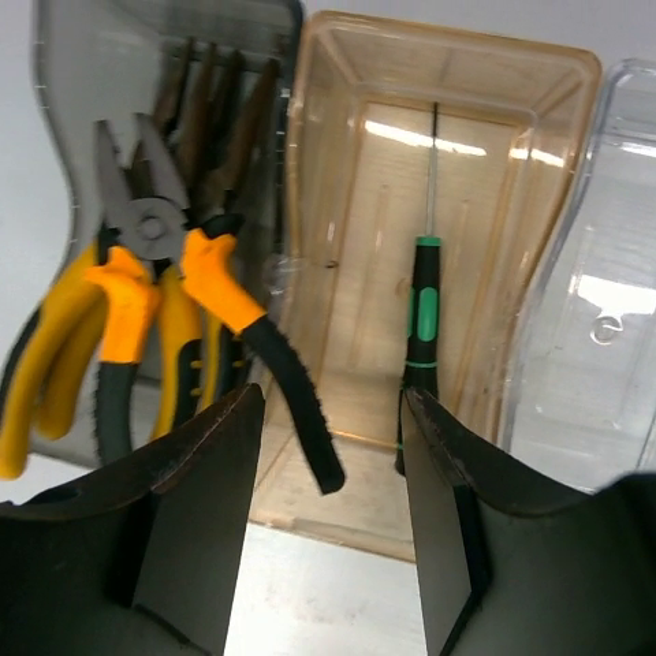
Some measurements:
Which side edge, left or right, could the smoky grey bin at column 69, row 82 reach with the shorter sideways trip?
Left
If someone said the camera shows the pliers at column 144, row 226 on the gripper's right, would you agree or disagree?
Disagree
